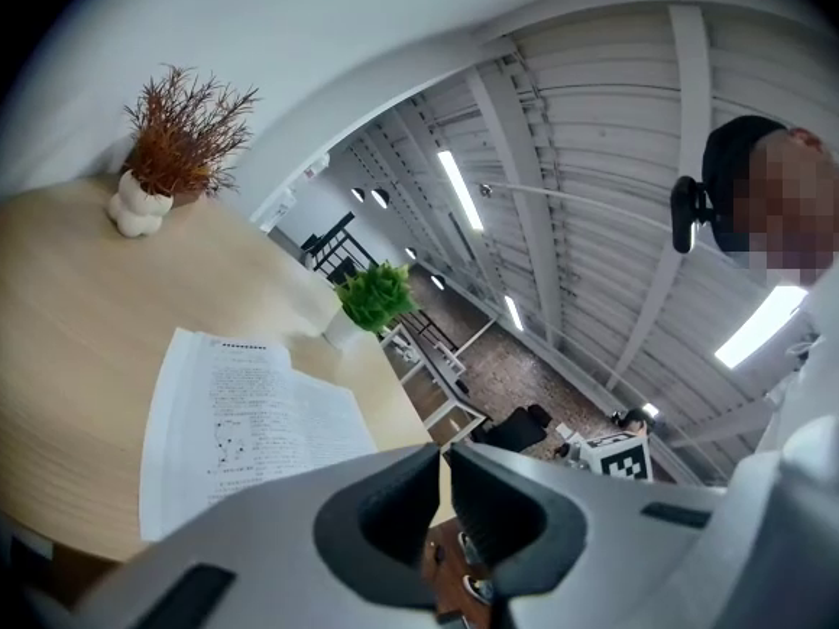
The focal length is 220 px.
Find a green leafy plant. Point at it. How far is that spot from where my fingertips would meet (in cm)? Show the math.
Where the fingertips would meet: at (465, 436), depth ≈ 11.0 cm
Green leafy plant: at (373, 297), depth ≈ 54.4 cm
Ahead = object depth - fingertip depth = 54.4 - 11.0 = 43.4 cm
Right of the fingertips ≈ -20.5 cm
Down from the fingertips ≈ -15.5 cm
Total distance = sqrt(ahead^2 + right^2 + down^2) = sqrt(43.4^2 + (-20.5)^2 + (-15.5)^2) = 50.4 cm
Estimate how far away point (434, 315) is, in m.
4.555
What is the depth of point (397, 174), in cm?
394.7
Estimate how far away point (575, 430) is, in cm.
389.7
